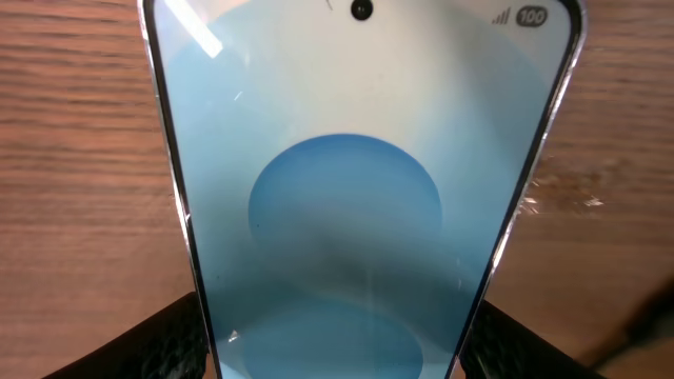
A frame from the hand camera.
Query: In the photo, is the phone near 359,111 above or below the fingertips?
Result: above
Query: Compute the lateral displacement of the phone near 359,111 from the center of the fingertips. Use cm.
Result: right 0.5 cm
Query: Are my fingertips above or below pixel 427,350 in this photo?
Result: above
